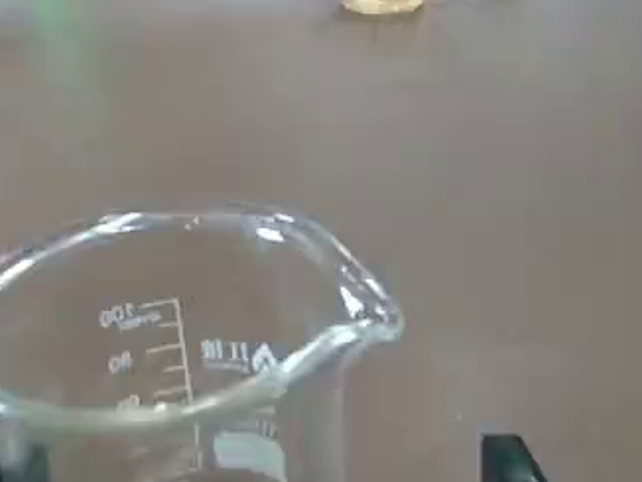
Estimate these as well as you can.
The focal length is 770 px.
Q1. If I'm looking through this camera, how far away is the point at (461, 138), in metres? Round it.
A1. approximately 0.35 m

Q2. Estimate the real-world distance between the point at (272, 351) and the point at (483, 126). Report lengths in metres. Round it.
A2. approximately 0.24 m

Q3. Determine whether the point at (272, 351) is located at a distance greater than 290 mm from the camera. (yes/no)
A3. no

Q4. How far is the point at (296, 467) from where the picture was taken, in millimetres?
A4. approximately 164 mm

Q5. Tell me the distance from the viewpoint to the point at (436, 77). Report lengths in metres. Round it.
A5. approximately 0.44 m

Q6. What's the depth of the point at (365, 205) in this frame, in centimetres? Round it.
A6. approximately 30 cm

